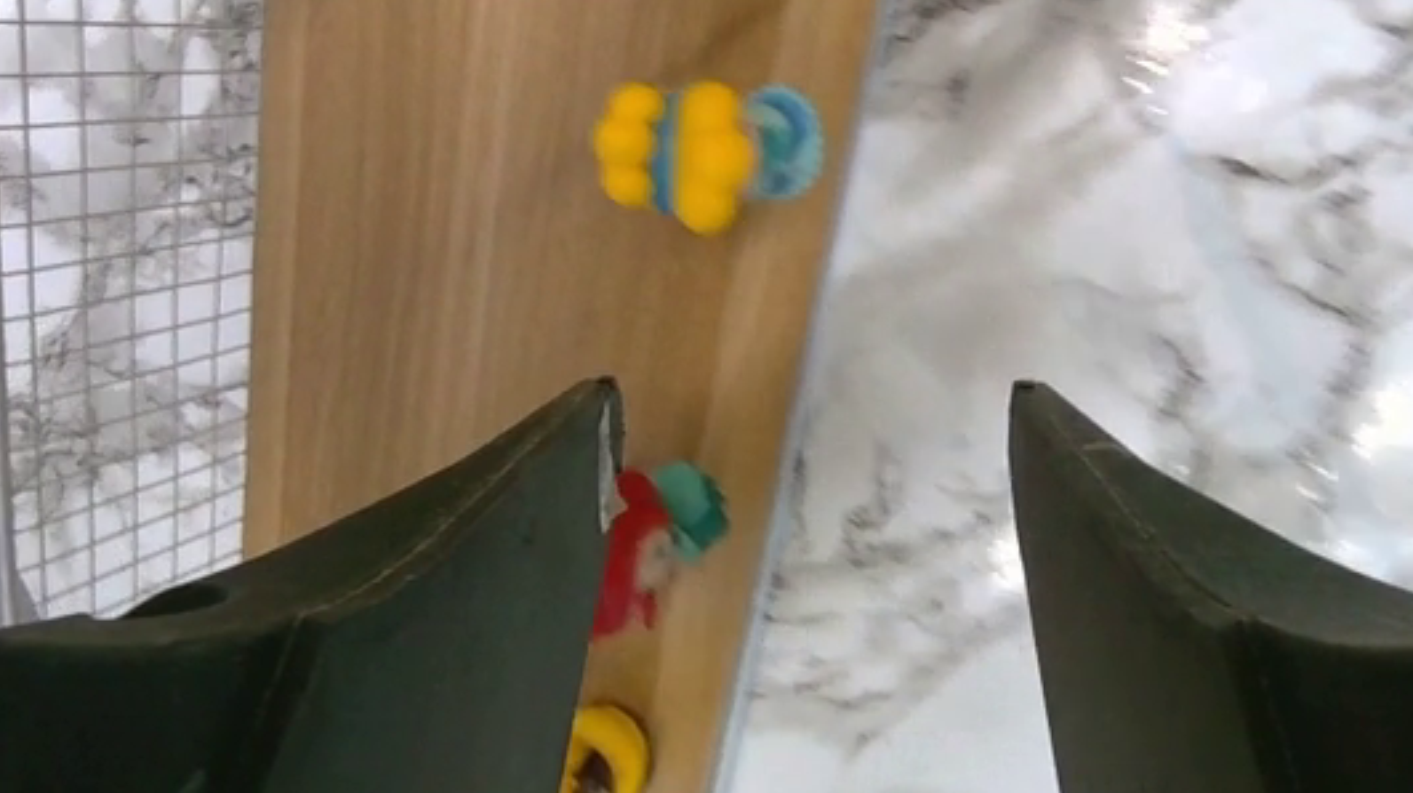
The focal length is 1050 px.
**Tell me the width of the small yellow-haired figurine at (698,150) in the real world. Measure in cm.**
2.9 cm

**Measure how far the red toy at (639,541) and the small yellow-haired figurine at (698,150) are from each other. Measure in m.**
0.095 m

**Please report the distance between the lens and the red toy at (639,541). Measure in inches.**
9.3 in

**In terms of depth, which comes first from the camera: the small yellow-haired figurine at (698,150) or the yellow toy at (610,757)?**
The small yellow-haired figurine

